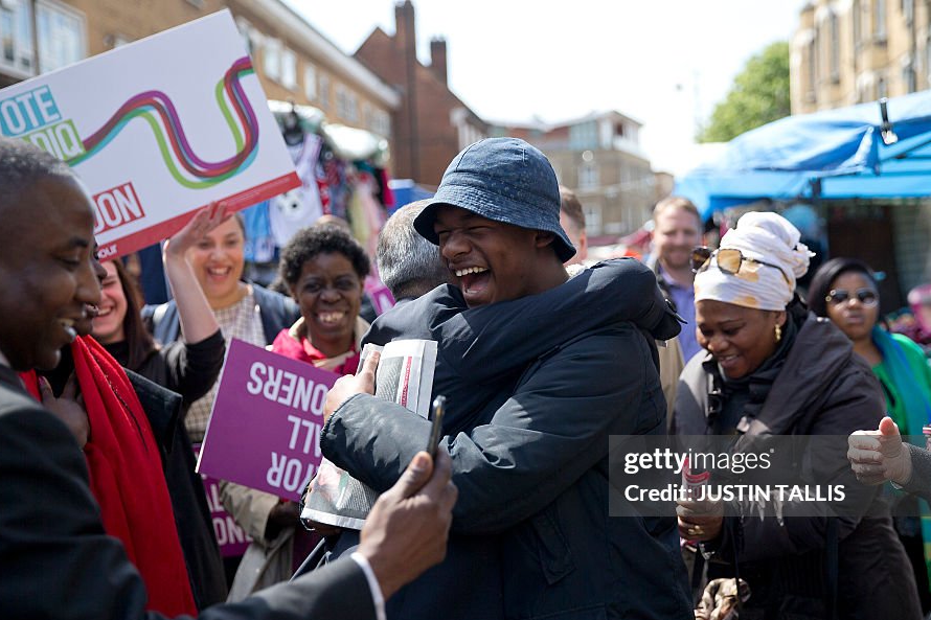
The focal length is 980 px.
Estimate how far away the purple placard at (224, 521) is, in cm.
417.6
